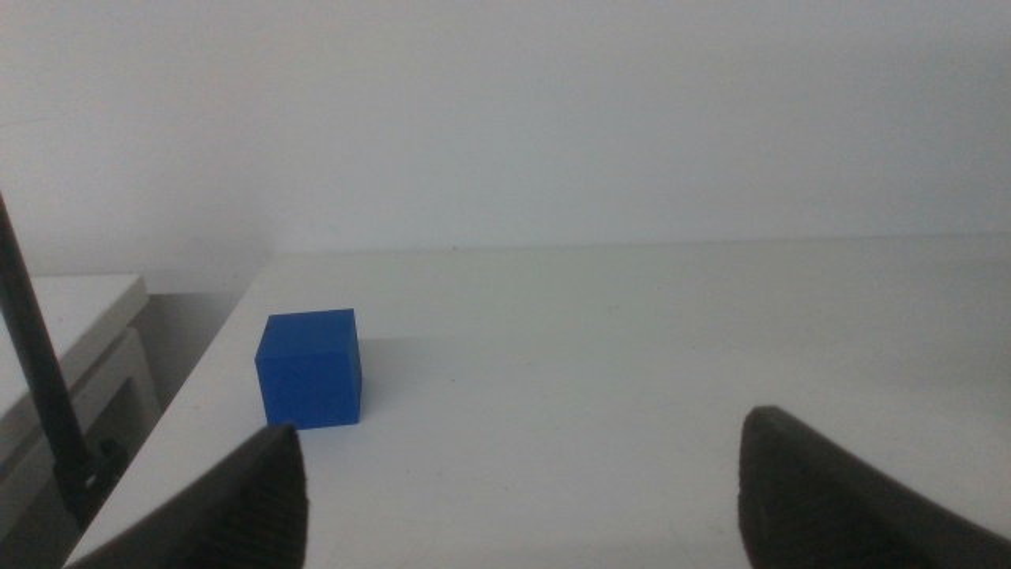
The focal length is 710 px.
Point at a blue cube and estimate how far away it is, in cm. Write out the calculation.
Pixel: (307, 354)
Endpoints: (304, 314), (313, 427)
Size in pixels = sqrt((313 - 304)^2 + (427 - 314)^2) = 113 px
Physical size: about 6.7 cm
Depth = focal length * physical size / size in pixels = 710 * 6.7 / 113 = 42.1 cm
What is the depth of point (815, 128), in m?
0.608
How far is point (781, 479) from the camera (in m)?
0.103
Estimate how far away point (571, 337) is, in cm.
50.9
